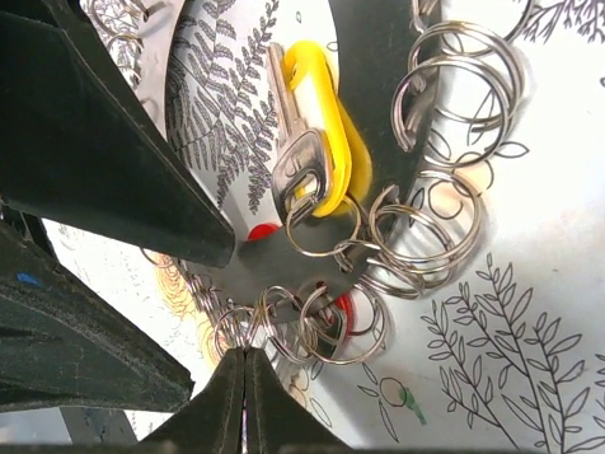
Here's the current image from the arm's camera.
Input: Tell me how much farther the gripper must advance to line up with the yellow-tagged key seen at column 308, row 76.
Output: 48 millimetres
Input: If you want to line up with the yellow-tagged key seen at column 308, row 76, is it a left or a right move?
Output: right
